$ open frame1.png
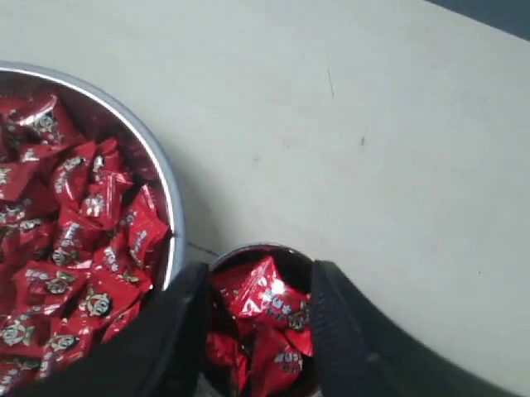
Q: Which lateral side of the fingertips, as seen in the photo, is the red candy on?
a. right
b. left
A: b
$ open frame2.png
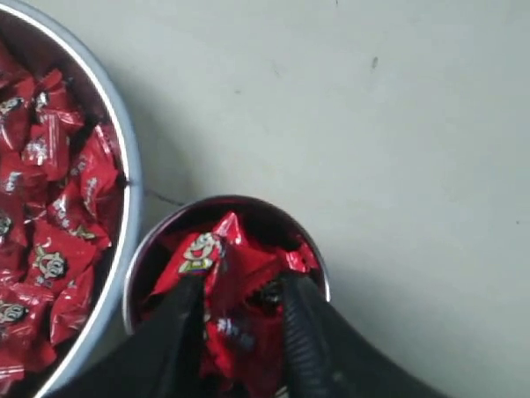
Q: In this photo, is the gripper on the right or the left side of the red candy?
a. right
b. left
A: a
